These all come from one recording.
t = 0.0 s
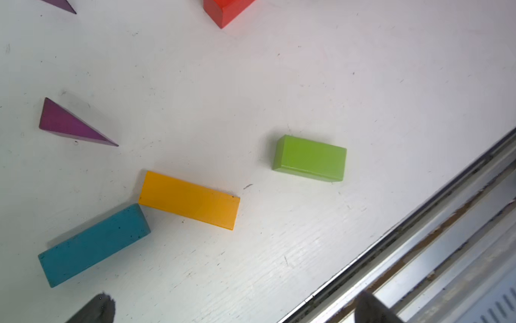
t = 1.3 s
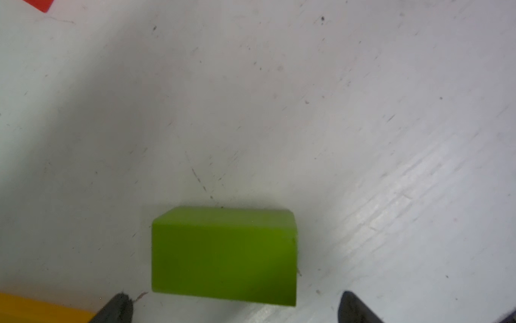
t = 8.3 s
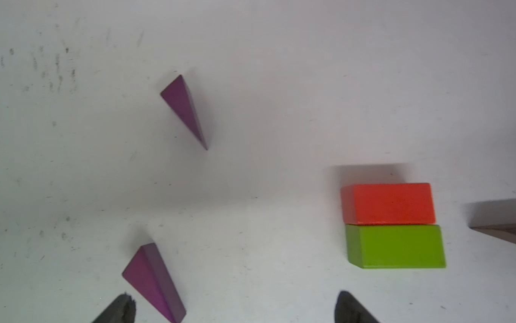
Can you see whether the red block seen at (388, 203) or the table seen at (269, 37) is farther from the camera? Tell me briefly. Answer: the table
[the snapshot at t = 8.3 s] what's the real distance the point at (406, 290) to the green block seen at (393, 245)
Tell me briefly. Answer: 2.0 in
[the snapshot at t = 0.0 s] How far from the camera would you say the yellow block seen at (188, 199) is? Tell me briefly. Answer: Depth: 9.0 in.
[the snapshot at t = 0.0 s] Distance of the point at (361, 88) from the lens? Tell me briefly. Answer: Estimated at 11.4 in.
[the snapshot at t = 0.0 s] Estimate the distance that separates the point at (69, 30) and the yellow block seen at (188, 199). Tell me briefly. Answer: Somewhere around 7.9 in.
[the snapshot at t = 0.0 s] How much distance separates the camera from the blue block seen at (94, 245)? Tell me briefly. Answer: 8.3 in from the camera.
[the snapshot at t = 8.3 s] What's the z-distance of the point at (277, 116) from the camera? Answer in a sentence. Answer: I'd estimate 9.8 in.
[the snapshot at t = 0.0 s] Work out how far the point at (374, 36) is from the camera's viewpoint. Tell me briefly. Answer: Somewhere near 11.8 in.
